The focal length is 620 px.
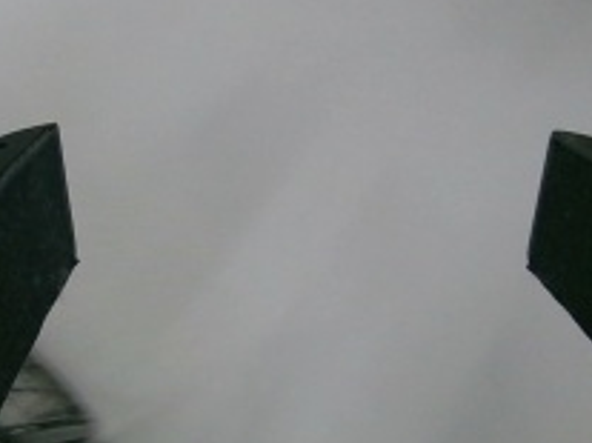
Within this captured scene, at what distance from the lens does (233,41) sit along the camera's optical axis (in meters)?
0.264

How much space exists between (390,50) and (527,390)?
14.7cm

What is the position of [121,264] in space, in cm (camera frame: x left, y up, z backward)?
(6.6, -1.6, -23.2)

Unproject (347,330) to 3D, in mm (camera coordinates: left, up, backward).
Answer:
(-18, -40, -234)

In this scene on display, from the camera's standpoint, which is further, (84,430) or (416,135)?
(416,135)

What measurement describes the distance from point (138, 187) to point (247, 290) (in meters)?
0.059

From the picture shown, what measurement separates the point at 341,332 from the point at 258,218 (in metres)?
0.053

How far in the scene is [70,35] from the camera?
257mm

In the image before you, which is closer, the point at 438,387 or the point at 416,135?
the point at 438,387

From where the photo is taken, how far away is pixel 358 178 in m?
0.250

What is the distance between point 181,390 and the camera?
0.222 meters

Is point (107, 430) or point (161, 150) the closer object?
point (107, 430)

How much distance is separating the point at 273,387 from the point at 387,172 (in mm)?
94

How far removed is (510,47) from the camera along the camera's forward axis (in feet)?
0.906

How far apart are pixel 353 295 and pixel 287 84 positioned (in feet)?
0.302

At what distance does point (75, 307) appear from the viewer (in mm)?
226

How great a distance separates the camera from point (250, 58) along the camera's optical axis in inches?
10.34

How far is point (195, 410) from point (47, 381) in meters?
0.053

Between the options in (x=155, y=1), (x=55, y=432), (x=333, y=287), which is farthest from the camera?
(x=155, y=1)

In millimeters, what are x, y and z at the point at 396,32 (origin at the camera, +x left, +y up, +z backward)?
(-44, 83, -272)

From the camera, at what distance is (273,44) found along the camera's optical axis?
26.5 cm

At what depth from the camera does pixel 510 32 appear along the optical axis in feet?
0.914

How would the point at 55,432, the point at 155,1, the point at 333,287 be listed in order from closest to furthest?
the point at 55,432 → the point at 333,287 → the point at 155,1
